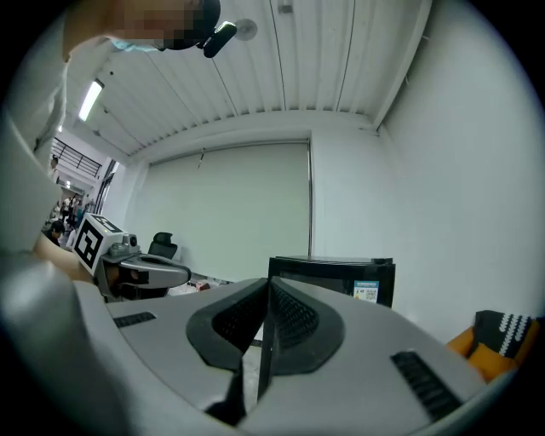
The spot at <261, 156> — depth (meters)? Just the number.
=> 1.69
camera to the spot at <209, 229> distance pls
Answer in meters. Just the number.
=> 1.55
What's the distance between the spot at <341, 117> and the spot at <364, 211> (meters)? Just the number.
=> 1.32
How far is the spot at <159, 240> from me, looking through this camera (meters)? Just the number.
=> 1.33
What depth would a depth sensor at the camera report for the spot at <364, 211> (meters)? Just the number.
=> 1.14
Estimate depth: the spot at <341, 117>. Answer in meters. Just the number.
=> 1.36
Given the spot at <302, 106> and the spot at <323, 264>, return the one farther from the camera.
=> spot at <302, 106>
